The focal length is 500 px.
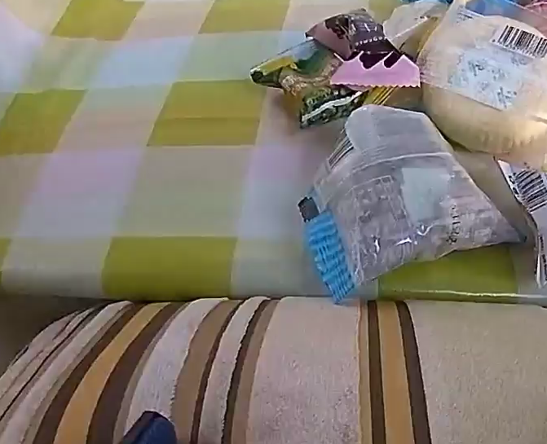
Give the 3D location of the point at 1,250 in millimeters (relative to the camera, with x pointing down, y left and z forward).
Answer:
(10, 135, 220)

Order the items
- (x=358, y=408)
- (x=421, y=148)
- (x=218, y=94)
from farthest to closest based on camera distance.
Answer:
(x=218, y=94), (x=421, y=148), (x=358, y=408)

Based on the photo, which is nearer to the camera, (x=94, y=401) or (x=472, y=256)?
(x=94, y=401)

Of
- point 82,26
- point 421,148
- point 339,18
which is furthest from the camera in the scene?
point 82,26

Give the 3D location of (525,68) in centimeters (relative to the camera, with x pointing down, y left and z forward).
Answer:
(-7.2, -10.8, 19.7)

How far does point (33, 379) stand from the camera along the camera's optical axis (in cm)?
15.0

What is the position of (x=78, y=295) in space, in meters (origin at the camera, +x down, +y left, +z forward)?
(0.029, 0.087, 0.208)

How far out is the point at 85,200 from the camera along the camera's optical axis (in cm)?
23.2

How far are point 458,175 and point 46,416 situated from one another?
0.167 m

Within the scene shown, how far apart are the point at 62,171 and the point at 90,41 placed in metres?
0.128

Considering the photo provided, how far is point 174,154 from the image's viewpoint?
245 mm

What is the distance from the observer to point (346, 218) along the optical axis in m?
0.172

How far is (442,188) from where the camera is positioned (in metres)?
0.179

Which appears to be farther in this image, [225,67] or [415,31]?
[225,67]

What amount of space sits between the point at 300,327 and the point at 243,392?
3.0cm

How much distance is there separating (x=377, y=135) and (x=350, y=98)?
57mm

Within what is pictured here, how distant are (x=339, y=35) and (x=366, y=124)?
0.265ft

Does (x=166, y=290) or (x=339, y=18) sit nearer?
(x=166, y=290)

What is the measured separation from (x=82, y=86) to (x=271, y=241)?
6.90 inches

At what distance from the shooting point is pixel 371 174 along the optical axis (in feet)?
0.579

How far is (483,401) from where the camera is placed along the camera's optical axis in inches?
4.37

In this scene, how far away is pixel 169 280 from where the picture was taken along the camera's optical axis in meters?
0.202

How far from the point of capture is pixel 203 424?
118mm
